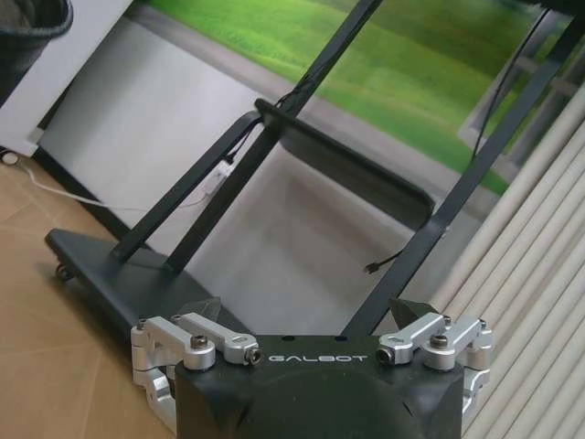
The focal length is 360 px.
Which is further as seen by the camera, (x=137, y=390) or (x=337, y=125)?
(x=337, y=125)

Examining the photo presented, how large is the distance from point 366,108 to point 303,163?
0.25 m

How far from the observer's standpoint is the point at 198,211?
116.7 cm

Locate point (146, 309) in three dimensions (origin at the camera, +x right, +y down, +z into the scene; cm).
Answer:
(-27.8, 17.1, 70.0)

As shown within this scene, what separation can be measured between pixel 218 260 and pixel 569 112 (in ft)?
3.26

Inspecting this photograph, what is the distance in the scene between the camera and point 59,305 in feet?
2.22

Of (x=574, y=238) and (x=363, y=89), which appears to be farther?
(x=363, y=89)

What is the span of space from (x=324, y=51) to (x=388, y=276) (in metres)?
0.69

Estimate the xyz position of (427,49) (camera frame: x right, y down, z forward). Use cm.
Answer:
(42.4, -52.7, 107.8)

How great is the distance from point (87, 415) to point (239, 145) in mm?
755

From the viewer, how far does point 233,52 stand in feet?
4.17

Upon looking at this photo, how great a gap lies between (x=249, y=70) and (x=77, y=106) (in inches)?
29.12

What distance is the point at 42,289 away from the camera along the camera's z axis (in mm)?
688

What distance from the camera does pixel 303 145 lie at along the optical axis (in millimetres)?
903

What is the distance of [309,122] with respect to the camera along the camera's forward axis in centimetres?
113.3

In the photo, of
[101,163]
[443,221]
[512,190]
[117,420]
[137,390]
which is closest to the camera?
[117,420]

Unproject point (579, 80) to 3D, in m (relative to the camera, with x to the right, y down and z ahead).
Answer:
(0.761, -0.372, 0.922)

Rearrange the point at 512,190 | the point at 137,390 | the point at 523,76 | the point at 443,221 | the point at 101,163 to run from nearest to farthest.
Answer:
1. the point at 137,390
2. the point at 443,221
3. the point at 512,190
4. the point at 523,76
5. the point at 101,163

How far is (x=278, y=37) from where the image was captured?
123.4cm

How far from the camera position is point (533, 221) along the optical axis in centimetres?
77.4

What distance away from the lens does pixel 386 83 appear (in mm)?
1090

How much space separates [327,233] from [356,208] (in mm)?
112

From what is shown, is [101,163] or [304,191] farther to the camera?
[101,163]
